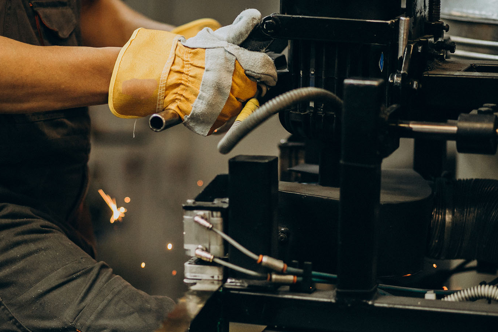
Check whether the width of the machine column @ [358, 190] is under 0.029 m.
a: Yes
b: No
-> b
how long the machine column @ [358, 190] in real life
a: 0.1 m
b: 0.3 m
c: 0.2 m
d: 0.5 m
-> b
Determine whether the yellow work glove @ [190, 74] is narrower than 0.06 m.
a: Yes
b: No
-> b
